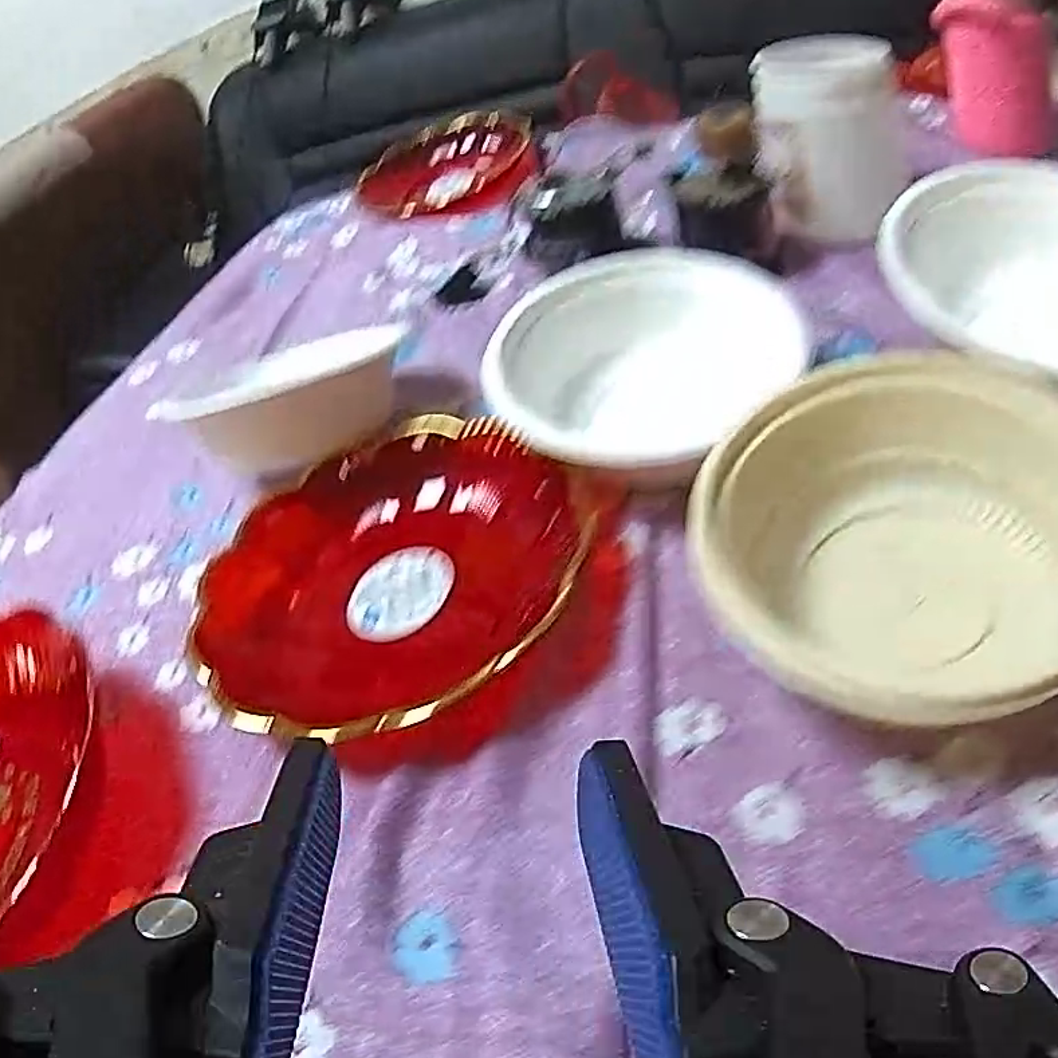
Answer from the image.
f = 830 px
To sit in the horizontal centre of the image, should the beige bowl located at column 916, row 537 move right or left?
left
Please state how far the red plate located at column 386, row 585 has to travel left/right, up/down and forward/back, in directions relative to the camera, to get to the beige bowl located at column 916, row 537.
right: 19.1cm, up: 1.9cm and back: 7.9cm
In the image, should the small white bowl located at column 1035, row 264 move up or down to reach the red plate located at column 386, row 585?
down
